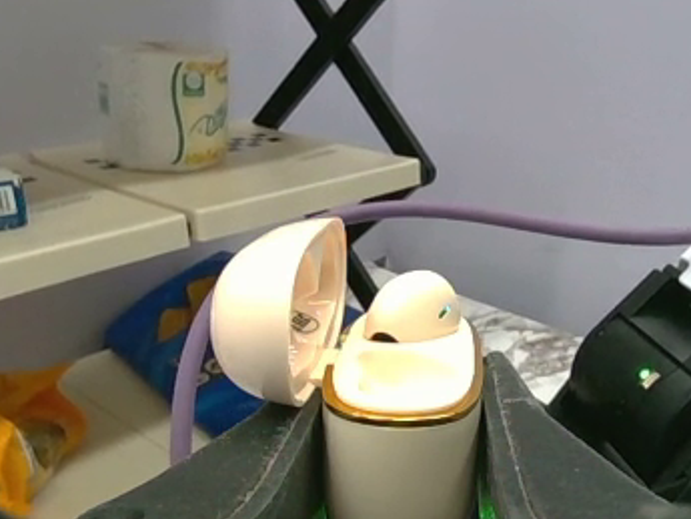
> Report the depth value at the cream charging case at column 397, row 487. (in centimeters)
10.3 centimeters
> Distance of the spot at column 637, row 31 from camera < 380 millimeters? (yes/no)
no
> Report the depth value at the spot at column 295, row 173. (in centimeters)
65.0 centimeters
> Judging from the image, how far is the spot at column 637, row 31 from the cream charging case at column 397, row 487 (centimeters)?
80.8 centimeters
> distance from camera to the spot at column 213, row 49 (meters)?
0.665 meters
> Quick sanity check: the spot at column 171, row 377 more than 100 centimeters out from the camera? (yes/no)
no
